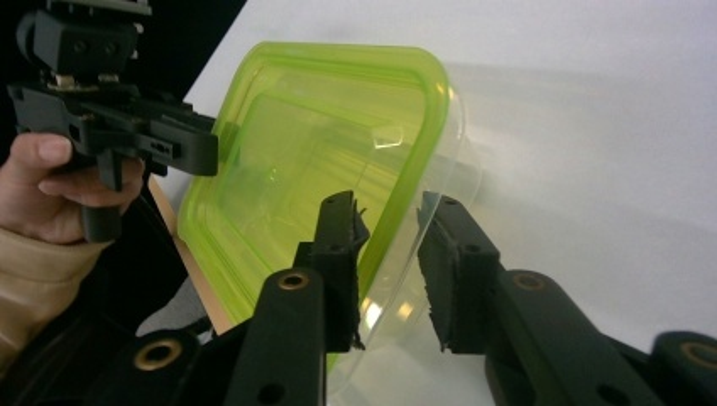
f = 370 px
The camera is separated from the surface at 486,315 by 7.1cm.
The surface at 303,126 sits 18.2cm from the camera.
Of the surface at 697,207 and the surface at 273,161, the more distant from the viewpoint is the surface at 273,161.
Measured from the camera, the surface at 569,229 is 12.4cm away.
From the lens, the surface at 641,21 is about 13.2cm away.
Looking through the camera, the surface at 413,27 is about 21.7cm away.
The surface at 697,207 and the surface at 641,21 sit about 7.3cm from each other.
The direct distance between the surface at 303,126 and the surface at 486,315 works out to 13.6cm.
